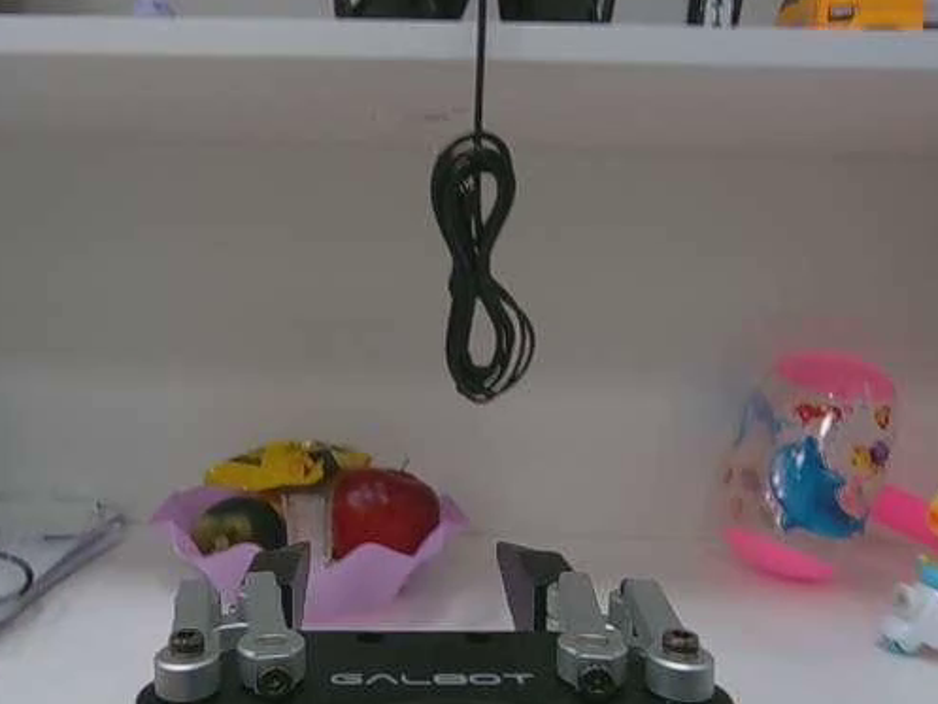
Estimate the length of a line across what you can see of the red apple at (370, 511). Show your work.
True size ≈ 7.8 cm
Edge pixels: (329, 515), (440, 507)
Size in pixels = √((440 - 329)² + (515 - 507)²) = 111 px
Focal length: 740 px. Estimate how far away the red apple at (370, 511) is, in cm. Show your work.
Depth = focal length × true size / size in pixels = 740 × 7.8 / 111 = 52.0 cm
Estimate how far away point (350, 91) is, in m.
0.429
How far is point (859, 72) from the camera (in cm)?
36.7
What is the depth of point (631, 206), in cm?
60.3
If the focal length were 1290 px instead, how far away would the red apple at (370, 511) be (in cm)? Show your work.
Depth = focal length × true size / size in pixels = 1290 × 7.8 / 111 = 90.6 cm
